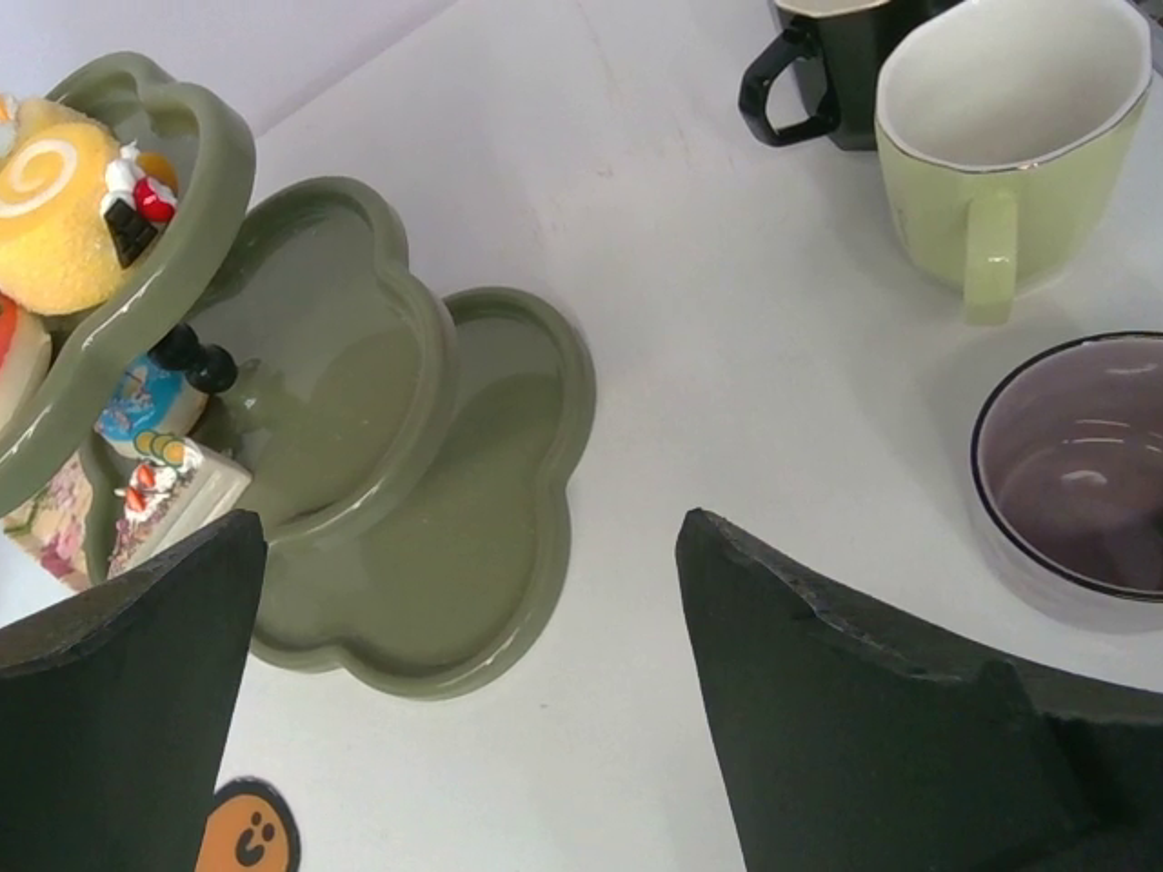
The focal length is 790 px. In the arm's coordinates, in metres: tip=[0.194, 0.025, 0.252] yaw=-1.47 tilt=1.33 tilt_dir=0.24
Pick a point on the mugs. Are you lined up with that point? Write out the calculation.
Mugs: pixel (1011, 93)
Where the gripper would land if lowered straight down: (736, 664)
Error right in the image ≈ 0.147 m
Error up in the image ≈ 0.204 m
Image right, in the arm's axes = (cos(yaw), sin(yaw)) = (cos(-1.47), sin(-1.47)) = (0.101, -0.995)
Image up, in the arm's axes = (-sin(yaw), cos(yaw)) = (0.995, 0.101)
Move = error right * image right + error up * image up = 0.147 * (0.101, -0.995) + 0.204 * (0.995, 0.101) = (0.218, -0.126) m
Target = tip + move = (0.194, 0.025) + (0.218, -0.126) = (0.412, -0.101) m
Distance to move = sqrt(0.218^2 + (-0.126)^2) = 0.252 m
Lined up (within 0.02 m)? 0.252 >= 0.02, so no
